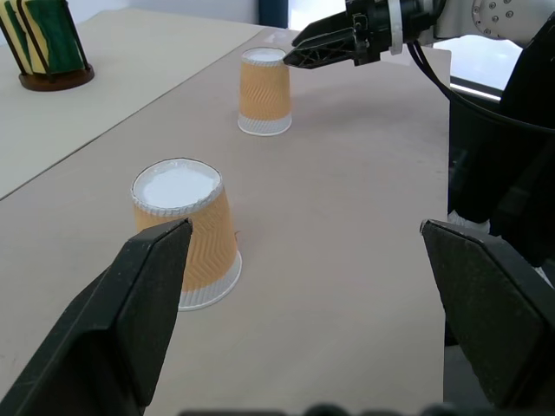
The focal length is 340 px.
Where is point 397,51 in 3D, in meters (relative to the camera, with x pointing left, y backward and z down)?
(-0.120, -0.338, -0.157)

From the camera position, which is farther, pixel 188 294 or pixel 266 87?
pixel 266 87

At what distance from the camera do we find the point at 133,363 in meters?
0.063

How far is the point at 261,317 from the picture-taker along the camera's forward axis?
0.727 ft

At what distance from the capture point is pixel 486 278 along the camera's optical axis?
0.235 ft

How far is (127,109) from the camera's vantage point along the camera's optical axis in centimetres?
43.4

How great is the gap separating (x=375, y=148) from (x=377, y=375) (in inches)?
9.83

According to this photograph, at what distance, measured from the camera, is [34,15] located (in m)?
0.432

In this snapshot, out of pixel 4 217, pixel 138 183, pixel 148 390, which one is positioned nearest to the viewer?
pixel 148 390

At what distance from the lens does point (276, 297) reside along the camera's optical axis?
23.4 cm

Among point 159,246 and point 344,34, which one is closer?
point 159,246

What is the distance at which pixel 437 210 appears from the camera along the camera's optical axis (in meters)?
0.304

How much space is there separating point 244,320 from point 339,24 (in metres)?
0.293

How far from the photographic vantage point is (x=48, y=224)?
0.281 metres

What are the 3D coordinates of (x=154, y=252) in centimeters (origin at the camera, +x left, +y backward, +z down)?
(2.7, -7.4, 1.0)

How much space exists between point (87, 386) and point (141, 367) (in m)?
0.011

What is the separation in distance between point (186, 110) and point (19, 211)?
22.0cm

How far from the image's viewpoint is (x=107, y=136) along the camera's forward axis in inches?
15.17

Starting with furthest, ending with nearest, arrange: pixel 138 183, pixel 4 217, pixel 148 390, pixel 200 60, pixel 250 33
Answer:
1. pixel 250 33
2. pixel 200 60
3. pixel 4 217
4. pixel 138 183
5. pixel 148 390

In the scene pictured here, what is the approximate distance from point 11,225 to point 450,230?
0.327 m

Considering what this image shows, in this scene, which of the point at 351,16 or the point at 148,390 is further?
the point at 351,16

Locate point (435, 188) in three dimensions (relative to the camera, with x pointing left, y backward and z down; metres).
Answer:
(-0.152, -0.327, -0.019)

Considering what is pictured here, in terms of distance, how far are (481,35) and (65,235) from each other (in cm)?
41.7
